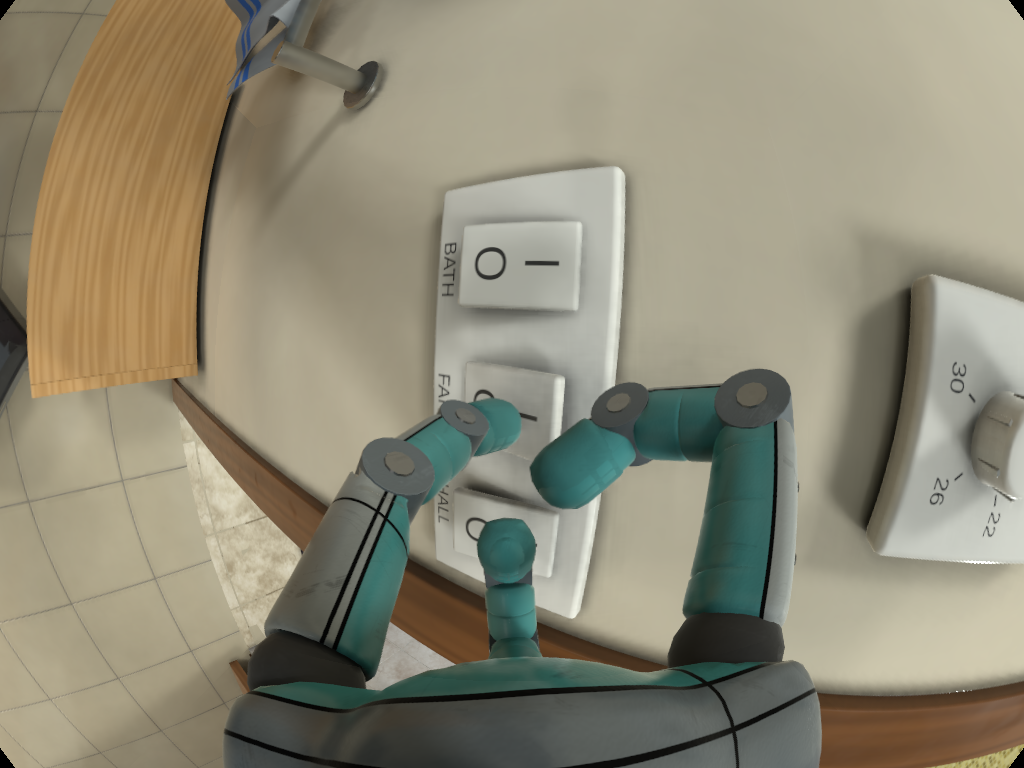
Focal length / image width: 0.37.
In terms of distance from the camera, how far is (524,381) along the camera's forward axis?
0.484ft

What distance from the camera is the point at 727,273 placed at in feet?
0.39

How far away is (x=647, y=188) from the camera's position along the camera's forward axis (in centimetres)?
12.9

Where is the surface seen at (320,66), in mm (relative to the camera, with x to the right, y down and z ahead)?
(-131, -217, 170)

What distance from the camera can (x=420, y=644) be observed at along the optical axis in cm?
125.6

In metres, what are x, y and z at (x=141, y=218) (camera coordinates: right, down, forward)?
(-0.580, -0.259, 0.347)

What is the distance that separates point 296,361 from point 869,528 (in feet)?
1.24

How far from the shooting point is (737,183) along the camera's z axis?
0.361 ft

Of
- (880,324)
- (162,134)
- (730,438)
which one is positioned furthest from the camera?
(162,134)

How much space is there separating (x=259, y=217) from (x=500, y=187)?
33.3 centimetres

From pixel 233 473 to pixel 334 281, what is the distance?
374 mm

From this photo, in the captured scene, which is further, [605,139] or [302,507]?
[302,507]

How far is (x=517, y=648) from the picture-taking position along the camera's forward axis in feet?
0.34

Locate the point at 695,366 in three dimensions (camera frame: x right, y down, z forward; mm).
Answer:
(68, -7, 129)

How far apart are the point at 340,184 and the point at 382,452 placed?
0.24m

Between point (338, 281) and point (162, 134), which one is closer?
point (338, 281)

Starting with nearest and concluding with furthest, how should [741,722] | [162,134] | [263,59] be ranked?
[741,722] → [263,59] → [162,134]

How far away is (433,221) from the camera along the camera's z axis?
188 millimetres

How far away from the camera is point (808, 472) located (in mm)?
108

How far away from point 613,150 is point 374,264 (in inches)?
6.07

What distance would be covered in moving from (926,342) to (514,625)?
0.17m

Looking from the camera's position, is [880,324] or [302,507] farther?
[302,507]

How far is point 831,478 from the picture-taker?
0.10 metres
